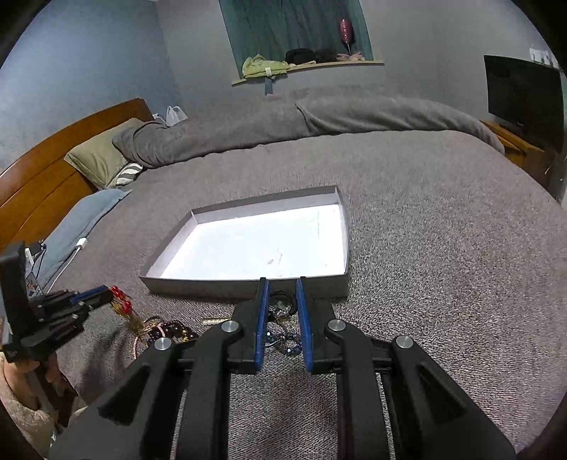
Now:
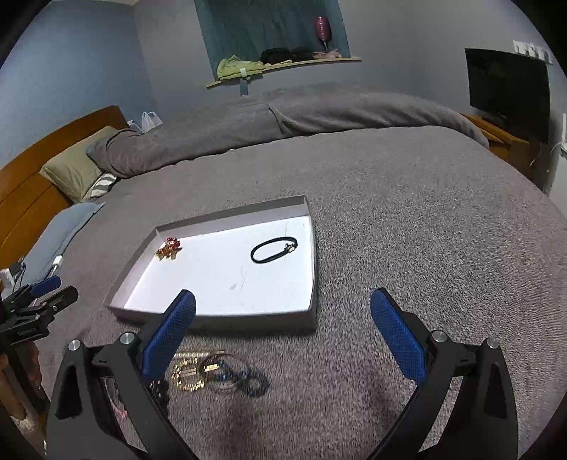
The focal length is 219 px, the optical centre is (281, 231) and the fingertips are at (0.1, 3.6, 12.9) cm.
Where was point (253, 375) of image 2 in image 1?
[290, 336]
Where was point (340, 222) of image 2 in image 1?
[367, 210]
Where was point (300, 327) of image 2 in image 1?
[333, 295]
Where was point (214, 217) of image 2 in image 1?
[249, 202]
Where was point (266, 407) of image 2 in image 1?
[301, 365]
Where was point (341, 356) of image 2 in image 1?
[369, 318]
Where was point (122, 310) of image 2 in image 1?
[158, 279]
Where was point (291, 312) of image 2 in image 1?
[328, 276]
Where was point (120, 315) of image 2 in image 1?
[156, 284]
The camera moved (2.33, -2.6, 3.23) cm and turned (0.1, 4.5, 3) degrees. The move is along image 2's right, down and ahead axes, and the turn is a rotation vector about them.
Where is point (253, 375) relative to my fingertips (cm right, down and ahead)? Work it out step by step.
In image 1: (290, 336)
Lens distortion: too large to triangulate
Depth ≈ 16.1 cm
Right of the camera ≈ -2.4 cm
Down from the camera ≈ 12.6 cm
From the fingertips = (right, down, depth) - fingertips = (-2.4, 12.6, 16.1) - (0.1, 3.6, 12.9) = (-2.5, 9.0, 3.2) cm
Is that point where the fingertips would close? no
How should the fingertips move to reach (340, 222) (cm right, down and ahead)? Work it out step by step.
In image 1: (367, 210)
Lens distortion: too large to triangulate
Depth ≈ 30.2 cm
Right of the camera ≈ 8.4 cm
Down from the camera ≈ -1.3 cm
From the fingertips = (right, down, depth) - fingertips = (8.4, -1.3, 30.2) - (0.1, 3.6, 12.9) = (8.3, -4.9, 17.3) cm
Is that point where the fingertips would close? no
